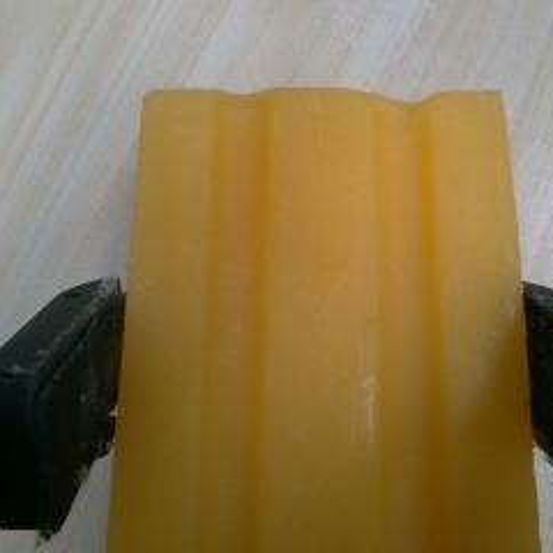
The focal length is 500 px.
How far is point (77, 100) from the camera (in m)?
0.133
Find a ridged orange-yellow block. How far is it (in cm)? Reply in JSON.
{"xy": [323, 432], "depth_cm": 8.3}
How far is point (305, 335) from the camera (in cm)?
8.6
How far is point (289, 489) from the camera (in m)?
0.081
